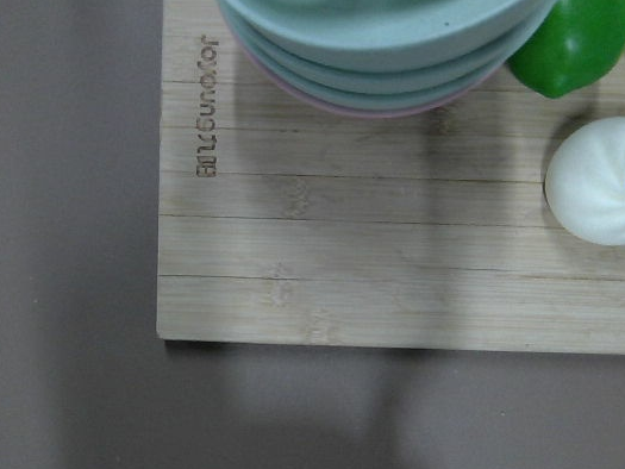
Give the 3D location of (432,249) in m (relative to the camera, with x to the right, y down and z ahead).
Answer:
(0.061, 0.008, 0.283)

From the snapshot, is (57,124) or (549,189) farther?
(57,124)

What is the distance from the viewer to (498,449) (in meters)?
0.299

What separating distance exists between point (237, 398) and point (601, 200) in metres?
0.206

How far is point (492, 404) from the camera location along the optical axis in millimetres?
298

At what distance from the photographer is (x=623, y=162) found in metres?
0.249

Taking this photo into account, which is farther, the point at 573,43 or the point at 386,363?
the point at 386,363

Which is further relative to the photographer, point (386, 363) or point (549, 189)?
point (386, 363)

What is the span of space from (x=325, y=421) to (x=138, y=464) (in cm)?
10.6

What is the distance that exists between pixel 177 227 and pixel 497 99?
0.573 feet

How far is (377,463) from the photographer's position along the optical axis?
298mm

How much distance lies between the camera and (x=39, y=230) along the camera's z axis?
0.970 ft

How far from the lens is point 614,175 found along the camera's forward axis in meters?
0.250

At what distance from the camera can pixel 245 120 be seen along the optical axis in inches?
11.07

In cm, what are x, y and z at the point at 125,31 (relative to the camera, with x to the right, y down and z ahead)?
(-10.0, -10.9, 29.6)

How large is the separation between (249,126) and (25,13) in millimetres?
139

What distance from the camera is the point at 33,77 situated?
29.6 centimetres

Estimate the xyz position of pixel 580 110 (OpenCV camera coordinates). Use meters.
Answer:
(0.135, -0.063, 0.283)

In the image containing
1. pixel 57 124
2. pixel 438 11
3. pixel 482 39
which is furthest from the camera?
pixel 57 124

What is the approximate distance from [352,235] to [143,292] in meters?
0.118

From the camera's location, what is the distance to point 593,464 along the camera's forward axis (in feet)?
0.981

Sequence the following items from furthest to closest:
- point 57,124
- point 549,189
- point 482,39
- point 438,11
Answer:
point 57,124
point 549,189
point 438,11
point 482,39

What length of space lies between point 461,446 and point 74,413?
0.698 ft
